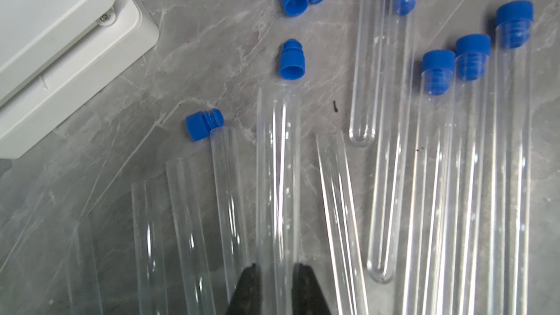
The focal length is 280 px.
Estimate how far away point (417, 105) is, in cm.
15.7
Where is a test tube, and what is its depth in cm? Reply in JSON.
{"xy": [398, 55], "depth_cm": 16.4}
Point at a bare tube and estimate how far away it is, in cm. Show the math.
Location: (277, 97)
Opposite edges: (256, 226), (298, 226)
Apparent size = 298 - 256 = 42 px
Physical size ≈ 2.5 cm
Distance = focal length * physical size / apparent size = 280 * 2.5 / 42 = 16.7 cm
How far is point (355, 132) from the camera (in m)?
0.160
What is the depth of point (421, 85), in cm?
15.8
